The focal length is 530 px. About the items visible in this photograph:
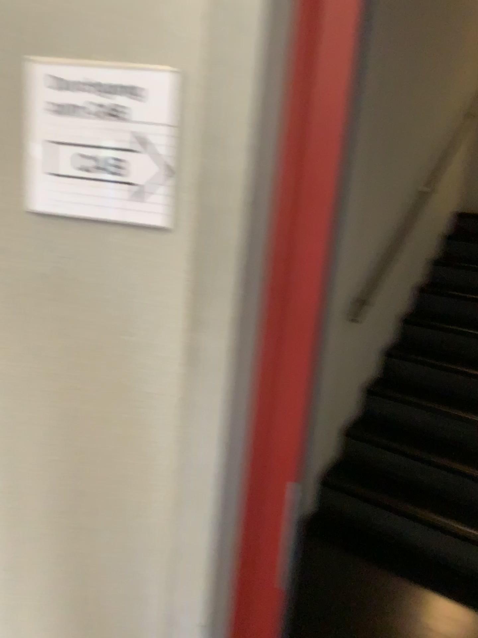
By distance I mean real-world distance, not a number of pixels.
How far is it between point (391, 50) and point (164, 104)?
6.16 ft

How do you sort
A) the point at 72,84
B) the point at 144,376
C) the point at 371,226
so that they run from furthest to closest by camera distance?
the point at 371,226 → the point at 144,376 → the point at 72,84

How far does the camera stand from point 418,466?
2.68m

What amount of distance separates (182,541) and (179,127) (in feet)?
2.07

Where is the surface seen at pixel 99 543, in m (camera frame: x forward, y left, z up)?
(0.90, 0.24, -0.40)

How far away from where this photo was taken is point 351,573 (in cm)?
225

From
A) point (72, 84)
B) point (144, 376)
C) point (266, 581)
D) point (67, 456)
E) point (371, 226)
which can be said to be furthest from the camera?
point (371, 226)

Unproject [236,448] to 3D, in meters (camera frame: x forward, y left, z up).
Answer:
(0.81, 0.00, -0.21)

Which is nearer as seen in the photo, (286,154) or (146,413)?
(286,154)

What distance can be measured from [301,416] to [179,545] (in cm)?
29

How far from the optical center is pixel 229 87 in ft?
2.26

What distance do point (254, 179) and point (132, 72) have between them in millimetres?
219

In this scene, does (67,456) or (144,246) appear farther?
(67,456)

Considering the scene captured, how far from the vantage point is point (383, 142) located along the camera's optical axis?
2396mm

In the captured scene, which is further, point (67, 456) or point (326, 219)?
point (67, 456)

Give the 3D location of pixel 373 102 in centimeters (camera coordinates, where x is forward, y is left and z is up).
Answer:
(222, -57, 88)

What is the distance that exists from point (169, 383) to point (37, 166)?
1.22 feet

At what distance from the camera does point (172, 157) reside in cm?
73

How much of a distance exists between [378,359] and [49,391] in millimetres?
2536

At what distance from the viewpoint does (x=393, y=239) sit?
2.77 metres

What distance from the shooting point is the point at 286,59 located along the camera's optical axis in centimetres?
72

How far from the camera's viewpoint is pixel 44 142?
76 centimetres

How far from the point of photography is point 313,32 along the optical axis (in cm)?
73
